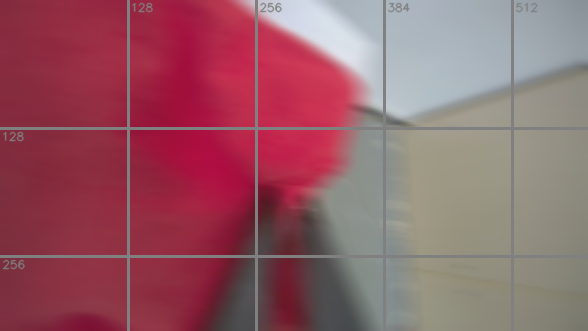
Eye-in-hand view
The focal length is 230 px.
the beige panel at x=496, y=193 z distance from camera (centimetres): 65
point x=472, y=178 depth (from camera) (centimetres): 69
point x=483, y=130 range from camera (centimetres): 66
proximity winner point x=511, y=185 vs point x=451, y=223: point x=511, y=185
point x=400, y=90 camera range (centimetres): 69
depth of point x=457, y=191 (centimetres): 73
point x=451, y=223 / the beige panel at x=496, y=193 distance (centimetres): 16
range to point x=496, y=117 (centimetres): 63
